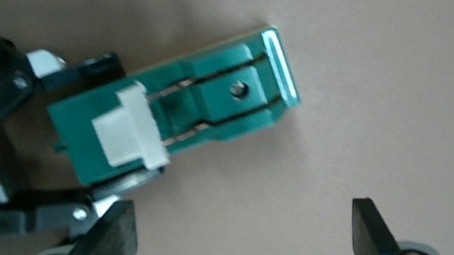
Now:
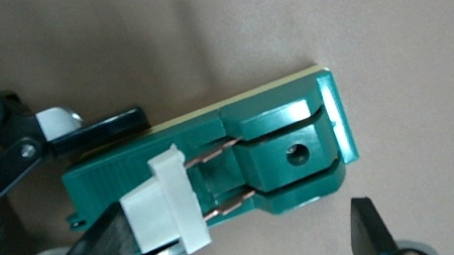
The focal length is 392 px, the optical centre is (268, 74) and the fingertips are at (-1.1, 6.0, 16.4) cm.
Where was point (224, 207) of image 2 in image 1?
[180, 134]
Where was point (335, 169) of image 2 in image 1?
[274, 106]
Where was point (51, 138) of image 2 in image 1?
[40, 75]
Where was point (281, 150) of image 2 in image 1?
[227, 88]
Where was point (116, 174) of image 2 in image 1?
[92, 106]
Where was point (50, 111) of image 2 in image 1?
[39, 53]
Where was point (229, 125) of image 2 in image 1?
[186, 68]
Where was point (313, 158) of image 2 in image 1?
[253, 95]
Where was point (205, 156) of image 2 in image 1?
[164, 91]
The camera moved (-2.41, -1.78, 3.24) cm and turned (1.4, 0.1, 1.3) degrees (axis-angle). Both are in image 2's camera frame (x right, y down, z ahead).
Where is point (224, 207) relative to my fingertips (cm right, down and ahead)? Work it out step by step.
Match in image 1: (180, 134)
Lens distortion: small
Corrected for the turn = (180, 134) rotated by (-1.4, -0.1, -1.3) degrees = (180, 146)
Disparity in y = 146 - 207 = -61 px
Pixels from centre = 146 - 74 = 72 px
Depth = (focal length * move down - pixels from centre * move ahead) / disparity = (392 * (-1.78) - 72 * 3.24) / (-61) = (-697.76 - 233.28) / (-61) = -931.04 / (-61) = 15.3 cm
Right of the camera = (x - centre x) * depth / focal length = (224 - 268) * 15.3 / 392 = -1.7 cm
Down from the camera = (y - centre y) * depth / focal length = (207 - 74) * 15.3 / 392 = 5.2 cm
Offset = (right, down, depth) - fingertips = (-1.7, 5.2, 15.3) - (-1.1, 6.0, 16.4) = (-0.6, -0.8, -1.1) cm
Between the fingers? yes
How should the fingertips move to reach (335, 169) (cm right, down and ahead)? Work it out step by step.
Match in image 1: (274, 106)
Lens distortion: small
Corrected for the turn = (274, 106) rotated by (-1.4, -0.1, -1.3) degrees = (274, 116)
Disparity in x = 274 - 335 = -61 px
Pixels from centre = 274 - 268 = 6 px
Depth = (focal length * move right - pixels from centre * move ahead) / disparity = (392 * (-2.41) - 6 * 3.24) / (-61) = (-944.72 - 19.44) / (-61) = -964.16 / (-61) = 15.8 cm
Right of the camera = (x - centre x) * depth / focal length = (335 - 268) * 15.8 / 392 = 2.7 cm
Down from the camera = (y - centre y) * depth / focal length = (169 - 74) * 15.8 / 392 = 3.8 cm
Offset = (right, down, depth) - fingertips = (2.7, 3.8, 15.8) - (-1.1, 6.0, 16.4) = (3.8, -2.2, -0.6) cm
Between the fingers? no
